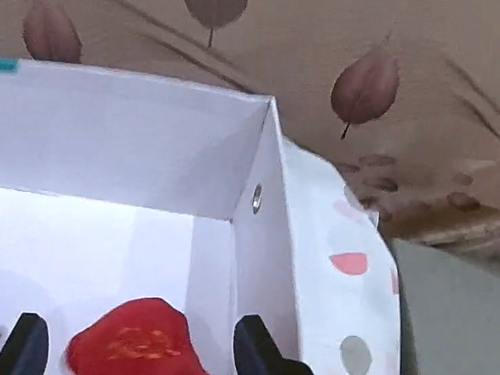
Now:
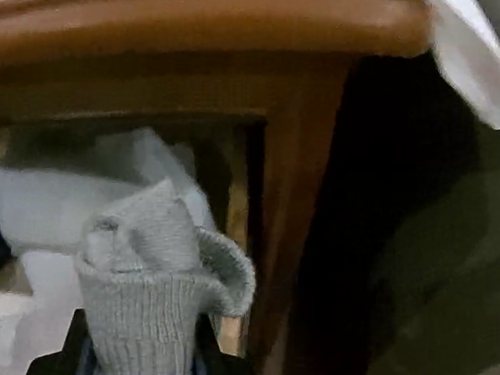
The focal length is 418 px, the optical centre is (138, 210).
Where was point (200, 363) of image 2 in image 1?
on the gripper
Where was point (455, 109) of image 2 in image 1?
out of view
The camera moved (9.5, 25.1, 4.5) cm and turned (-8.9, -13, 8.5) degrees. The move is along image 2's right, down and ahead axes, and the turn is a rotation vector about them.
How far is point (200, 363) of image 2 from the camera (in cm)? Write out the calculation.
In image 1: it moves with the camera, so can't triangulate
Depth by eye: about 9.7 cm
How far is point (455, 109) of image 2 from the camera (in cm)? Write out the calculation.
In image 1: out of view, so can't triangulate
Depth by eye: about 19.9 cm
